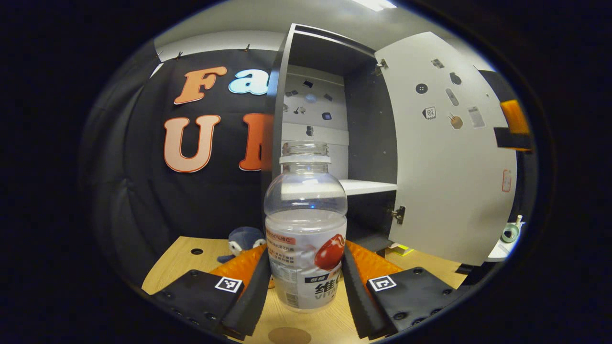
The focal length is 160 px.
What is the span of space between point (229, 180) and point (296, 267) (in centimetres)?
64.6

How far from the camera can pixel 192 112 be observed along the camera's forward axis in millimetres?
563

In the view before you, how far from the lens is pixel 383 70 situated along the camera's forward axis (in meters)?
0.380

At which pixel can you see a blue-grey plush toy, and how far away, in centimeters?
[240, 237], 31.2 centimeters

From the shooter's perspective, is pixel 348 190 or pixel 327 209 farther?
pixel 348 190

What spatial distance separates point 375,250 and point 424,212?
0.182 m

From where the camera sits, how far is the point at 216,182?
61.9 centimetres

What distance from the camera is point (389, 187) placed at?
1.209 ft

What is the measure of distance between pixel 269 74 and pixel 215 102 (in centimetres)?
37.9

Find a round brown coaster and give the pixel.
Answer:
(289,336)

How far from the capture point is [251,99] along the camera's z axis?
676 millimetres

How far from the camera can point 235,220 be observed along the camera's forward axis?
0.655m

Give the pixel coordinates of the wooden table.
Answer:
(181, 258)

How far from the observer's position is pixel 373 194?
48.8cm

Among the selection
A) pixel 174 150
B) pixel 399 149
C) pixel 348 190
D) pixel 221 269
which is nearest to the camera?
pixel 221 269

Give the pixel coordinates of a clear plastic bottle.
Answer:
(306, 215)

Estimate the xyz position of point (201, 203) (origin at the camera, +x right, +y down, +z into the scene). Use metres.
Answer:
(-0.493, 0.161, 0.597)

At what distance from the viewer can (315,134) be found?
59.2 centimetres

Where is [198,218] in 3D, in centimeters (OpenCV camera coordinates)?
(-52.5, 25.0, 59.4)

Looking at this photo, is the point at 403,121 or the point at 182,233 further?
the point at 182,233

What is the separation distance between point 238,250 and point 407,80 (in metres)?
0.717
